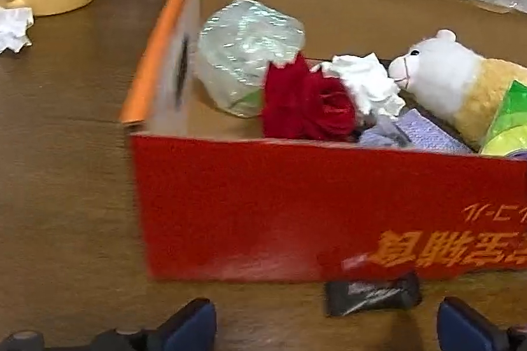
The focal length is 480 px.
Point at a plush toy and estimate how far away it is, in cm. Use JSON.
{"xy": [462, 86], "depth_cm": 27.9}
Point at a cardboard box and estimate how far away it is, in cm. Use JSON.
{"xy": [232, 203], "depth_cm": 15.5}
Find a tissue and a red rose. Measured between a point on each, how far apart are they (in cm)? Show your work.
Tissue: pixel (366, 80), depth ≈ 25.0 cm
Red rose: pixel (306, 103), depth ≈ 21.8 cm
Offset in the image plane ≈ 3.6 cm
Depth offset = 25.0 - 21.8 = 3.2 cm
Total distance = √(offset in the image plane² + depth offset²) = √(3.6² + 3.2²) = 4.8 cm
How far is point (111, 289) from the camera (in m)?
0.171
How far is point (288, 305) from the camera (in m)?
0.182
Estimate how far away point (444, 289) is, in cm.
20.1
